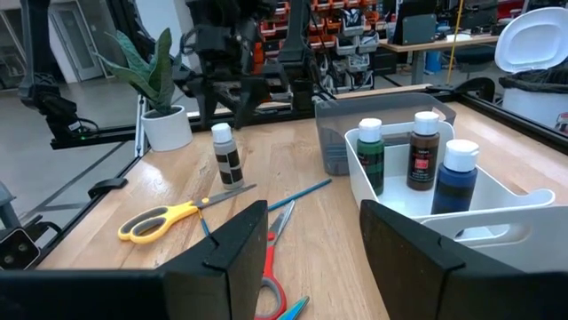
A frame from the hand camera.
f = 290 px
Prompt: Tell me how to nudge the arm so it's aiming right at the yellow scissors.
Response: You'd go 7.6 inches to the left and 6.3 inches down.

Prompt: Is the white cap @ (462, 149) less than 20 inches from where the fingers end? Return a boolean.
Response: True

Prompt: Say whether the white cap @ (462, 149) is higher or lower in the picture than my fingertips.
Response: In the picture, the white cap @ (462, 149) appears higher than the fingertips.

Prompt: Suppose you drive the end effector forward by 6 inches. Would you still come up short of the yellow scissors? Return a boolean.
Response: True

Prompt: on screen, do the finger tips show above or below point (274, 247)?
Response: In the photo, the finger tips are above point (274, 247).

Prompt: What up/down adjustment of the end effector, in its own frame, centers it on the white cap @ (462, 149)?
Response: For the arm to point straight at the white cap @ (462, 149), its up/down shift in the end effector's frame is 1.1 inches down.

